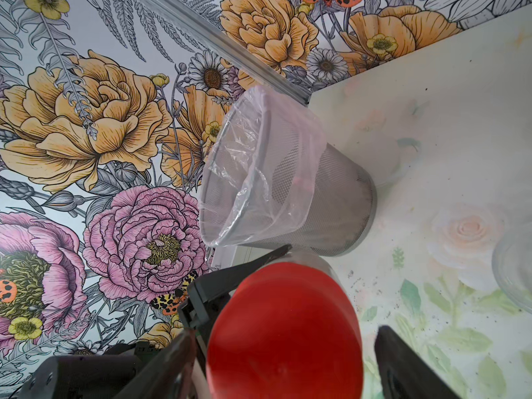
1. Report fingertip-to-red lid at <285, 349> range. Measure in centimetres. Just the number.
1.5
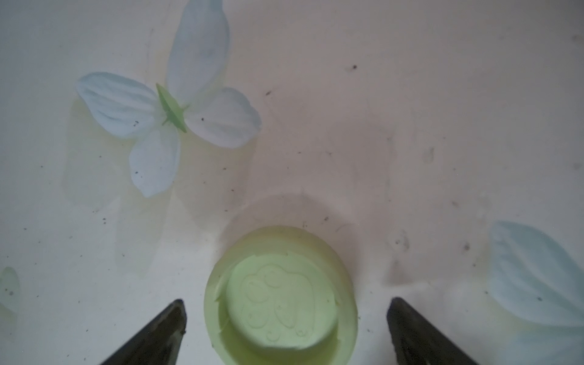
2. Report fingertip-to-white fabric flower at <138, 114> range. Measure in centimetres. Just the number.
13.4
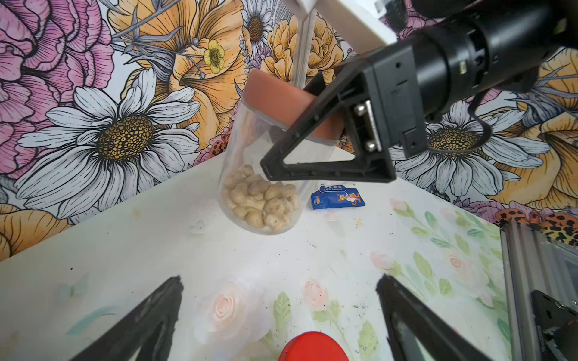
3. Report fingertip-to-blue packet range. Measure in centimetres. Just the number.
41.3
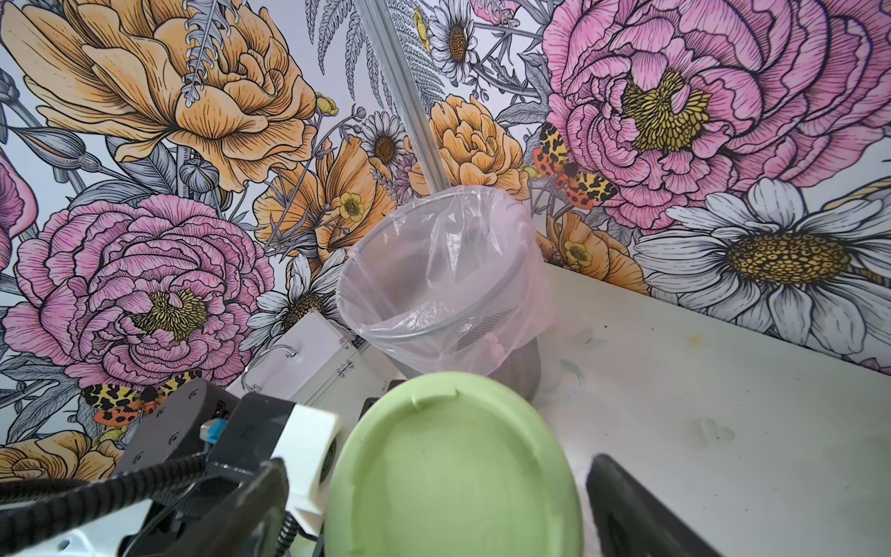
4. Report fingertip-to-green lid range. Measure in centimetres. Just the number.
1.8
